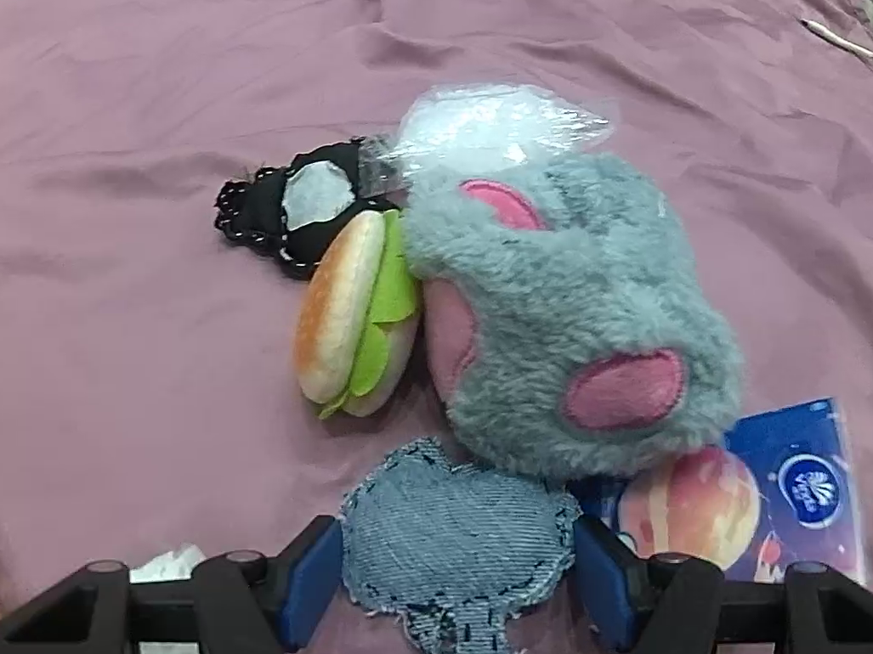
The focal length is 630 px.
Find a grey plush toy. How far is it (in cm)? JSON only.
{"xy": [581, 352], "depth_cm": 13.0}
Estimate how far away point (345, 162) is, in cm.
21.6
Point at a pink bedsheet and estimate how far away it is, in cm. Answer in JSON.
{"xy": [14, 203], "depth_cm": 21.4}
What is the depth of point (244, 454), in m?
0.177
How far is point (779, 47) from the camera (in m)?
0.392
